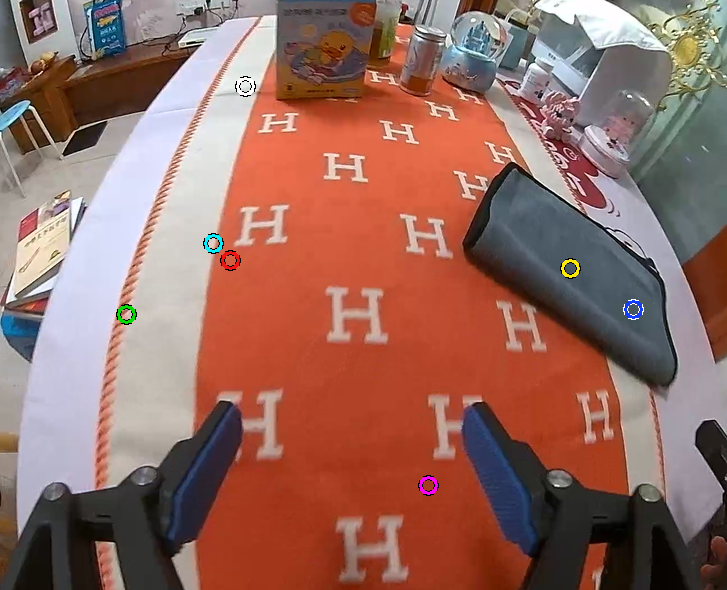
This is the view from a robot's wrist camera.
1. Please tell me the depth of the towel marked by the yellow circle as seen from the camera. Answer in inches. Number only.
12.6
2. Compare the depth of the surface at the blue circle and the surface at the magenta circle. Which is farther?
surface at the blue circle
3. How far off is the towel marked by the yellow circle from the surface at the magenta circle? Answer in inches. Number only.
10.3
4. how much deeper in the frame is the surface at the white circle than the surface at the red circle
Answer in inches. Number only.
6.1
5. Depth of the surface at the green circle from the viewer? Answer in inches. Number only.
9.2
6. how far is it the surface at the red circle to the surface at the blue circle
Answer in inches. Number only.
17.1
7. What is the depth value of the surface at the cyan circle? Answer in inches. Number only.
11.0
